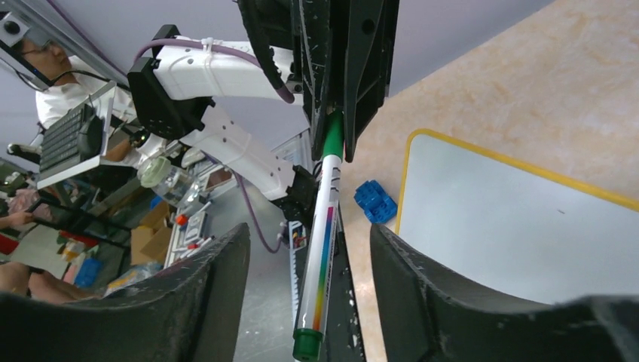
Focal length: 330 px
> Is the blank whiteboard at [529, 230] sitting left or right of the fingertips?
A. right
B. left
A. right
> Would moving the gripper 50 millimetres in its pointing direction leave it still before the blank whiteboard?
A. No
B. Yes
B. Yes
> Robot, how far are your fingertips from the marker at [309, 332]?
A. 51 millimetres
B. 101 millimetres
C. 200 millimetres
A. 51 millimetres
